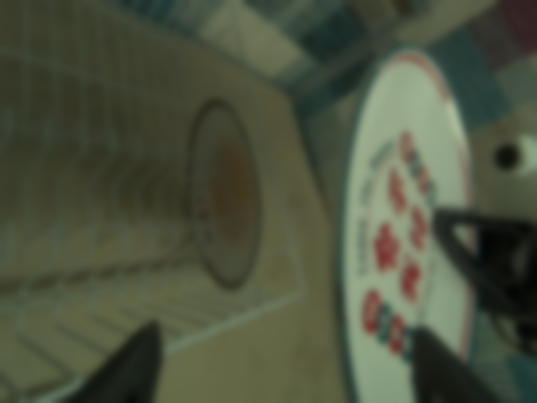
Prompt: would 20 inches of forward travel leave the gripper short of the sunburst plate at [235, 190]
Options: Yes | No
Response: No

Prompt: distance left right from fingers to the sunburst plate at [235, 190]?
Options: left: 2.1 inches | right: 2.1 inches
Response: left: 2.1 inches

